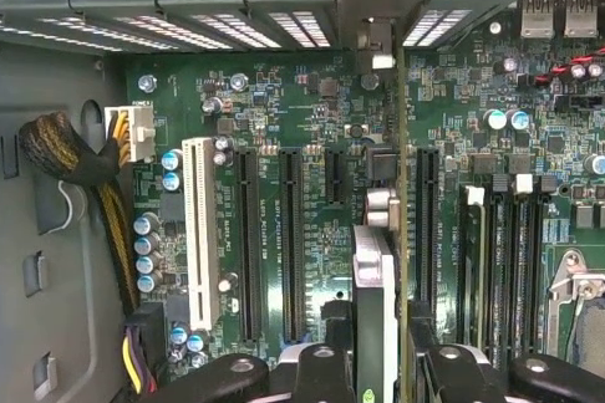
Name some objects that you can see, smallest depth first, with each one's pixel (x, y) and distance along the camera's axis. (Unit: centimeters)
1. black yellow cable bundle: [49, 142], 15.8 cm
2. white power connector: [141, 121], 21.1 cm
3. white expansion slot: [197, 153], 21.3 cm
4. black expansion slot: [335, 158], 21.6 cm
5. black expansion slot: [290, 159], 21.7 cm
6. black expansion slot: [427, 167], 22.1 cm
7. black expansion slot: [245, 159], 22.2 cm
8. black expansion slot: [537, 204], 22.2 cm

